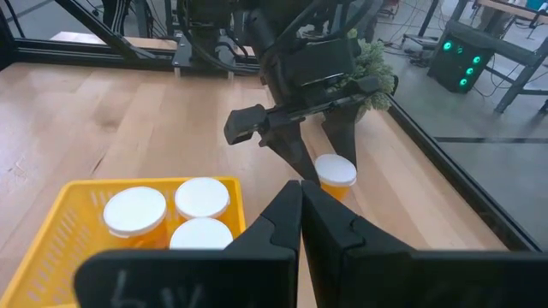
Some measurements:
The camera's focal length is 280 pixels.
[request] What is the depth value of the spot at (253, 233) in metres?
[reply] Somewhere near 0.07 m.
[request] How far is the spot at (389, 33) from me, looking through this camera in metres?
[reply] Its depth is about 4.04 m.
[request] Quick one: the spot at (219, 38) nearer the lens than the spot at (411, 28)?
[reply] Yep.
